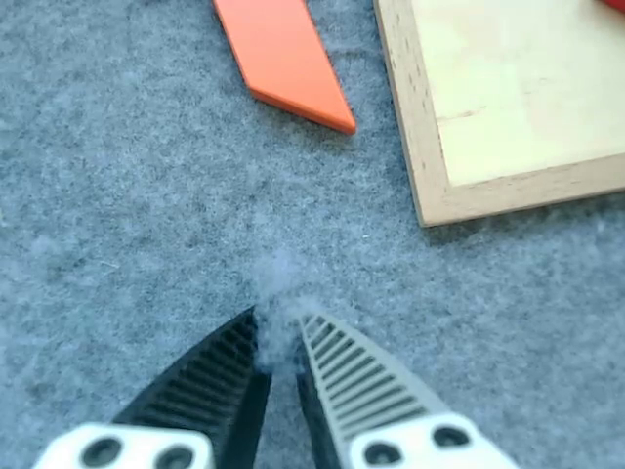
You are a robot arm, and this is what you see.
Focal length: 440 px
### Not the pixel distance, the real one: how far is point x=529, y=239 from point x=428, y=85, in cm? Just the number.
5.2

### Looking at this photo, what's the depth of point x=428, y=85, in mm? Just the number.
123

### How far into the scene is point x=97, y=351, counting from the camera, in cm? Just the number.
13.8

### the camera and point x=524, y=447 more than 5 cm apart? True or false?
True

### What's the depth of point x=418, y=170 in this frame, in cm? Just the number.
12.1

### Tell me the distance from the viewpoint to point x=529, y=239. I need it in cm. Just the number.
12.5

